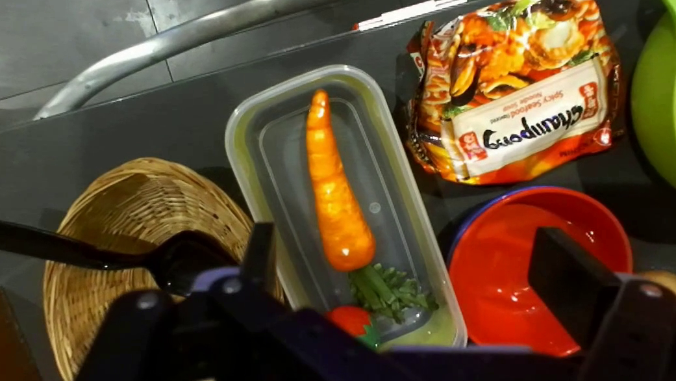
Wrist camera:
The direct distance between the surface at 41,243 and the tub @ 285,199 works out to 17.9 centimeters.
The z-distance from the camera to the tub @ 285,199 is 39.0 centimeters.
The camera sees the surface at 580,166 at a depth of 40.5 centimeters.
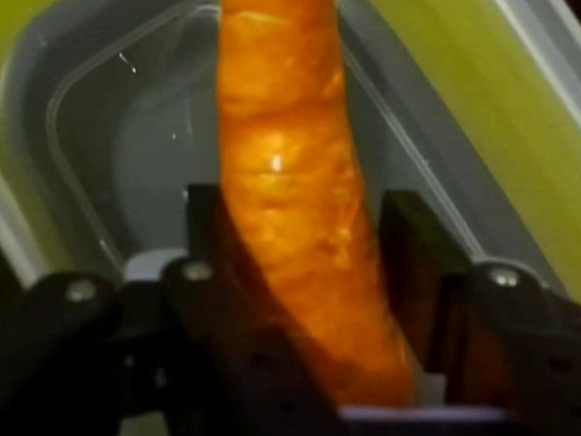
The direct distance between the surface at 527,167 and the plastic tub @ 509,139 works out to 0.8 centimeters.
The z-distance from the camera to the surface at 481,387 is 12.1 centimeters.
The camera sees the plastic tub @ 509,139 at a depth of 19.3 centimeters.
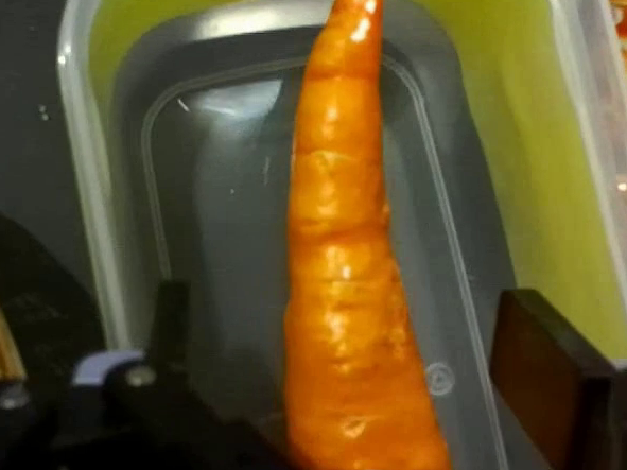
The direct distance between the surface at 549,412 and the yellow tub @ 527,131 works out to 8.3 centimeters.
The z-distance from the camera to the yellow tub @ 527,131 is 20.8 centimeters.
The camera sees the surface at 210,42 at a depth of 22.1 centimeters.
